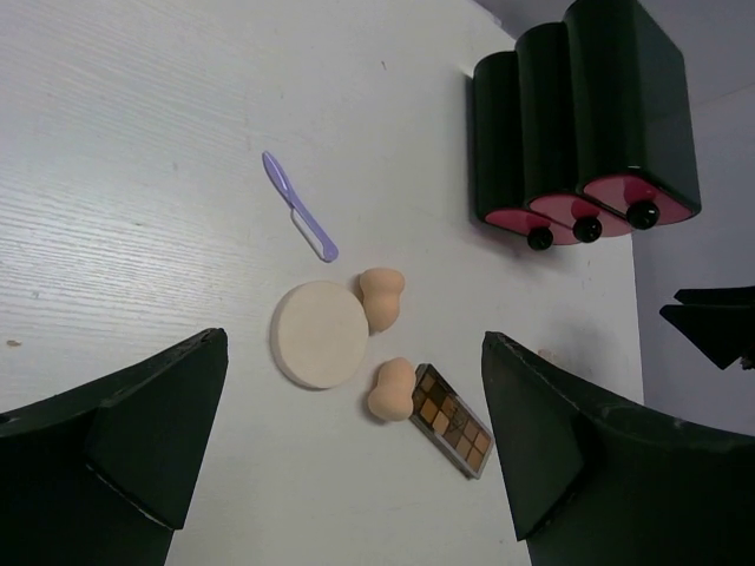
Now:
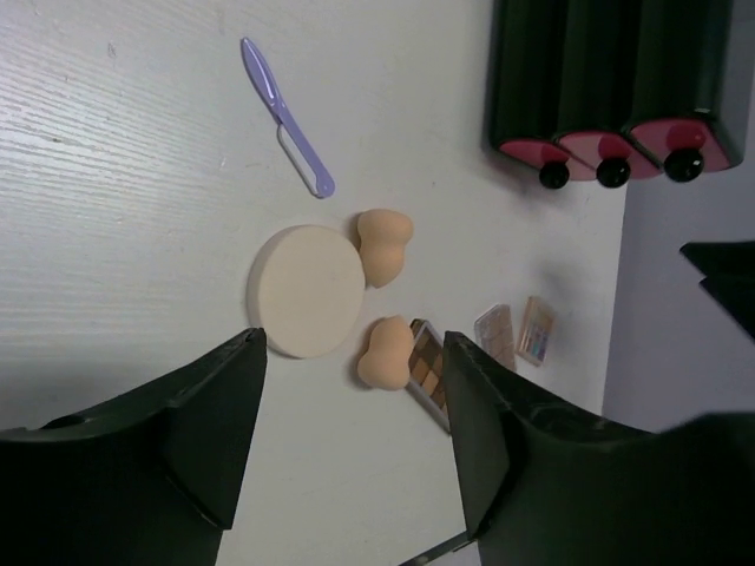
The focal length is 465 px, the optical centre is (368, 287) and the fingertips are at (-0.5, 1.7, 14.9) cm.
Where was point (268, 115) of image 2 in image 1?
[283, 202]
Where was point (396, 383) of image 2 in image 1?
[403, 412]
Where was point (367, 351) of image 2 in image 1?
[376, 387]
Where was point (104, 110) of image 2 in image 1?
[169, 203]
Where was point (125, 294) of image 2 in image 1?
[180, 330]
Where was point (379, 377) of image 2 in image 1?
[387, 407]
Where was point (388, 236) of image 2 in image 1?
[383, 287]
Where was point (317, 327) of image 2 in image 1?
[328, 362]
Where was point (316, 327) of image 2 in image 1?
[327, 362]
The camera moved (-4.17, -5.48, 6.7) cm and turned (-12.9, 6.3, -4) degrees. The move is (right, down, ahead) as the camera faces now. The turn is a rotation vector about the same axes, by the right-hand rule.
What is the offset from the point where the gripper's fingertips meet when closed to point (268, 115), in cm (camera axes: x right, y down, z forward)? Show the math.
Same point in image 1: (283, 202)
Lens distortion: small
With the camera's turn undone = (283, 202) rotated by (12.9, -6.3, 4) degrees = (231, 75)
Parallax in y = 75 − 115 = -40 px
Pixels from centre = 75 − 287 = -212 px
Depth = (focal length × move down − pixels from centre × move ahead) / parallax = (465 × (-5.48) − (-212) × 6.7) / (-40) = (-2548.2 − (-1420.4)) / (-40) = -1127.8 / (-40) = 28.2 cm
Right of the camera = (x − centre x) × depth / focal length = (268 − 368) × 28.2 / 465 = -6.1 cm
Down from the camera = (y − centre y) × depth / focal length = (115 − 287) × 28.2 / 465 = -10.4 cm
From the fingertips = (right, down, depth) − fingertips = (-6.1, -10.4, 28.2) − (-0.5, 1.7, 14.9) = (-5.6, -12.1, 13.3) cm
Between the fingers? no
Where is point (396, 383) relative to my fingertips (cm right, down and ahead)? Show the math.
Same point in image 1: (403, 412)
Lens distortion: small
With the camera's turn undone = (403, 412) rotated by (12.9, -6.3, 4) degrees = (346, 305)
Parallax in y = 305 − 383 = -78 px
Pixels from centre = 305 − 287 = 18 px
Depth = (focal length × move down − pixels from centre × move ahead) / parallax = (465 × (-5.48) − 18 × 6.7) / (-78) = (-2548.2 − 120.6) / (-78) = -2668.8 / (-78) = 34.2 cm
Right of the camera = (x − centre x) × depth / focal length = (396 − 368) × 34.2 / 465 = 2.1 cm
Down from the camera = (y − centre y) × depth / focal length = (383 − 287) × 34.2 / 465 = 7.1 cm
From the fingertips = (right, down, depth) − fingertips = (2.1, 7.1, 34.2) − (-0.5, 1.7, 14.9) = (2.6, 5.4, 19.3) cm
Between the fingers? no
